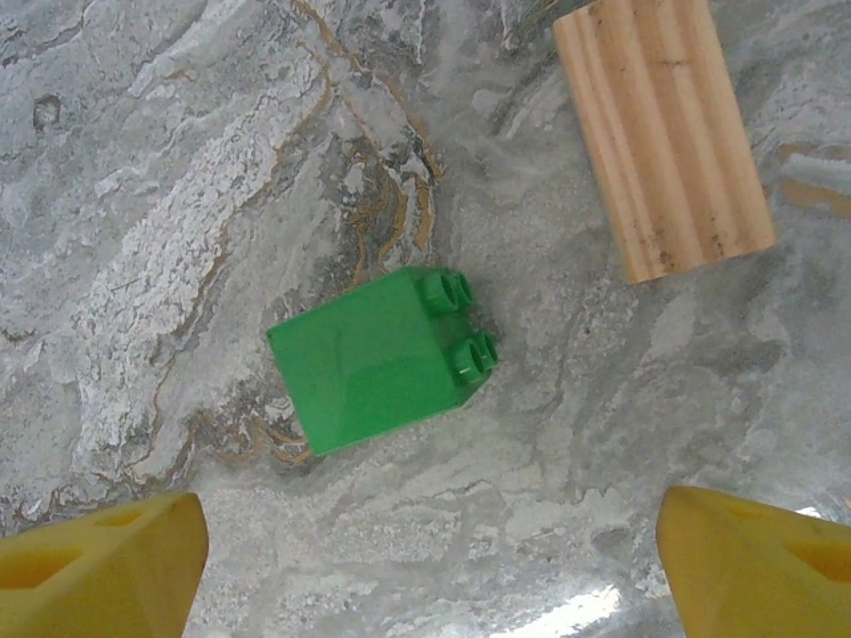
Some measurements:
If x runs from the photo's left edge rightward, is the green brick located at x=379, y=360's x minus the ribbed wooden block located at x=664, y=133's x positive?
No

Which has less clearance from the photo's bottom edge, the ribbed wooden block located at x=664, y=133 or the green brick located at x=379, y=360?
The green brick

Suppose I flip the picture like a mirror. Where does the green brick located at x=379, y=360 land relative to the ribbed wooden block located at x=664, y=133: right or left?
Right

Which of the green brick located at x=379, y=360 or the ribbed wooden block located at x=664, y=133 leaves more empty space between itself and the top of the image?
The green brick

